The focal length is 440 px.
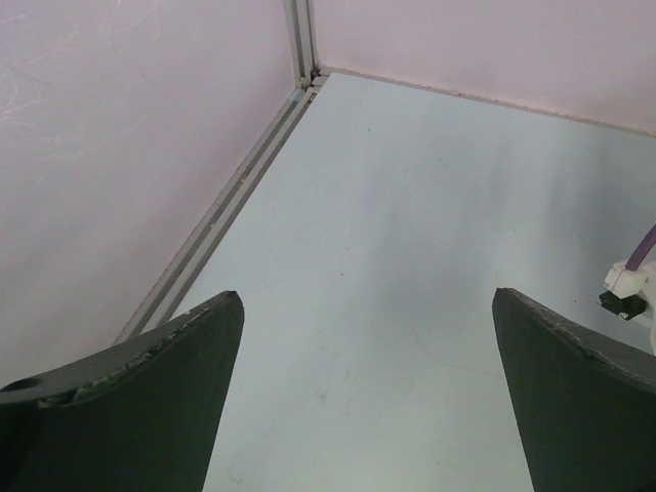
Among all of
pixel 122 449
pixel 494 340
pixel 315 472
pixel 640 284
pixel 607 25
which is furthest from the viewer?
pixel 607 25

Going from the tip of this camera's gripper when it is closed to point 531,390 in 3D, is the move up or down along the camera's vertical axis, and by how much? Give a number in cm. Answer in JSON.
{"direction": "down", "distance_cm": 1.9}

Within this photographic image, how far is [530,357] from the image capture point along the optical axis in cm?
11.1

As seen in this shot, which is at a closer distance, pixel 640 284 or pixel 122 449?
pixel 122 449

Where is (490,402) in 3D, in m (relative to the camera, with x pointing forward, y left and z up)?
(0.375, -0.143, -0.138)

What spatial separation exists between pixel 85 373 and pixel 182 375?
0.083ft

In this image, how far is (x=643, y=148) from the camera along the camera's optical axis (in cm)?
54.3

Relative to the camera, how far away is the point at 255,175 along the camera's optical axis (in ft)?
2.01

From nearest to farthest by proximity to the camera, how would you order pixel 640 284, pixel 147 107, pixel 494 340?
pixel 640 284 → pixel 494 340 → pixel 147 107

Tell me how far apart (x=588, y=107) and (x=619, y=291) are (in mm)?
417

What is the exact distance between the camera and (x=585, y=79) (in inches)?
21.91

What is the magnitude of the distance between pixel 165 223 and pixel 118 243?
0.07 meters

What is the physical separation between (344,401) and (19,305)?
0.28 meters

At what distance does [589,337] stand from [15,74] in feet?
1.28

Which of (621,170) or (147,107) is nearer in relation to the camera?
(147,107)

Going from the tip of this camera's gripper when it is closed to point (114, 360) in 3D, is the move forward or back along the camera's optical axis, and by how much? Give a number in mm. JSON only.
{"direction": "back", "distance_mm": 56}

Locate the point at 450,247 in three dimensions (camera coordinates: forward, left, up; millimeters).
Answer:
(474, -135, -2)

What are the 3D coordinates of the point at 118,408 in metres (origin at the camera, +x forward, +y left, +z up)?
(0.081, 0.037, -0.029)

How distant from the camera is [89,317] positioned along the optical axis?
454mm

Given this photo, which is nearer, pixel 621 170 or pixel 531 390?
pixel 531 390

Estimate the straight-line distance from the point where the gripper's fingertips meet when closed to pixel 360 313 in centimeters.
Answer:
29.3

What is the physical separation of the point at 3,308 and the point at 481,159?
51.0cm

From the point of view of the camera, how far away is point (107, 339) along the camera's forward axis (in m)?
0.48

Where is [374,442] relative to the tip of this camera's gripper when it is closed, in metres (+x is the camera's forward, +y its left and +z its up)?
(0.218, -0.026, -0.145)

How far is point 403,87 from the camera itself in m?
0.65

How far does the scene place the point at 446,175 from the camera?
1.759 feet

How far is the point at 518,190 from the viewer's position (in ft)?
1.69
